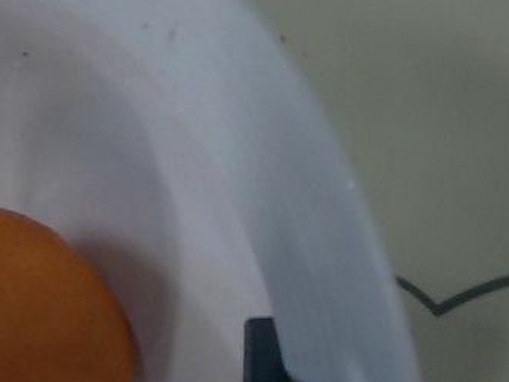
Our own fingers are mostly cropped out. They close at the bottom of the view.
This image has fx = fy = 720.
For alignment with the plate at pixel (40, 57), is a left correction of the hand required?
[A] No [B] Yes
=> B
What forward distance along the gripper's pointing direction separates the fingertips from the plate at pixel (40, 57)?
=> 1.7 cm
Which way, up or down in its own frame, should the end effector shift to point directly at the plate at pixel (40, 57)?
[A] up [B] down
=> A
